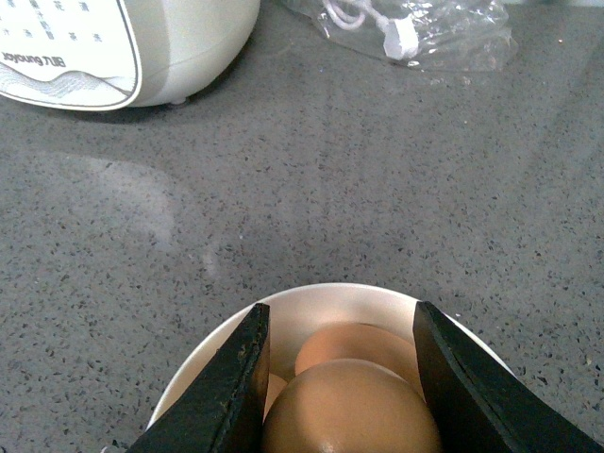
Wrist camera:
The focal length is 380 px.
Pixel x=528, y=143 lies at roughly 10.0 inches from the camera.
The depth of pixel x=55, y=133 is 11.1 inches.
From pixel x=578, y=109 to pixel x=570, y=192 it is 3.7 inches.
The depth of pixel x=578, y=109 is 10.9 inches.
